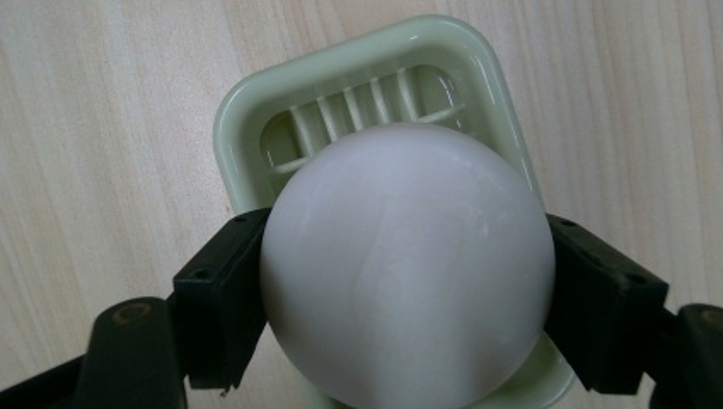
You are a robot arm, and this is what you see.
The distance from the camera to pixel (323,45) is 13 centimeters.
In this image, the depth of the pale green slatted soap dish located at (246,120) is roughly 10 centimeters.
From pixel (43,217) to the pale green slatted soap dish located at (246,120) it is 10 centimeters.
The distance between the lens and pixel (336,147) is 7 centimeters.
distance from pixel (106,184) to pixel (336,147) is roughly 11 centimeters
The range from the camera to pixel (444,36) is 10 centimeters.
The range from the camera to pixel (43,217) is 14 centimeters.
